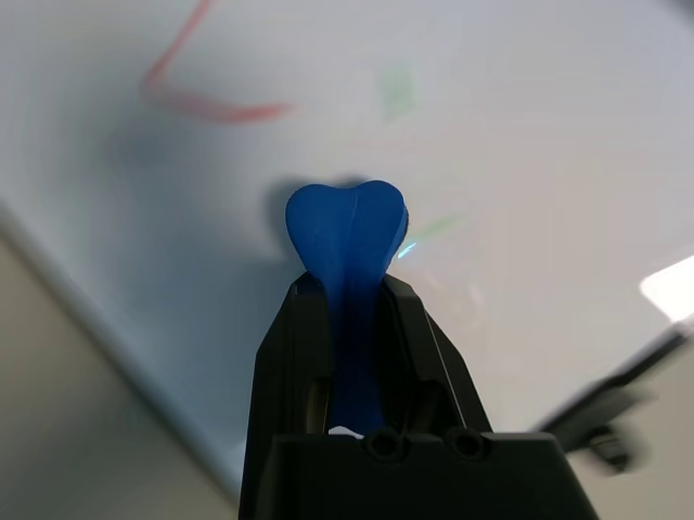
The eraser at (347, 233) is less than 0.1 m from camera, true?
No.
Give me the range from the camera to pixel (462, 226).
~0.156 m.
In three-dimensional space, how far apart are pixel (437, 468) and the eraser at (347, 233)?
~0.078 m.
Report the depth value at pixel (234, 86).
~0.158 m.
